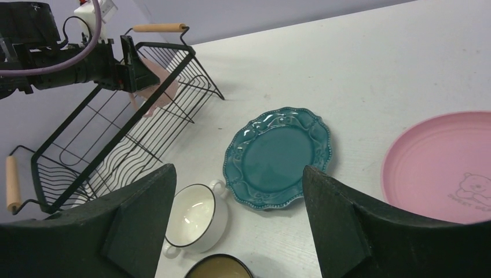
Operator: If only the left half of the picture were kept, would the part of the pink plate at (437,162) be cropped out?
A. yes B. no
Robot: A. yes
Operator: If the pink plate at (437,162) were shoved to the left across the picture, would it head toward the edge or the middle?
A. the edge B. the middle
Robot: B. the middle
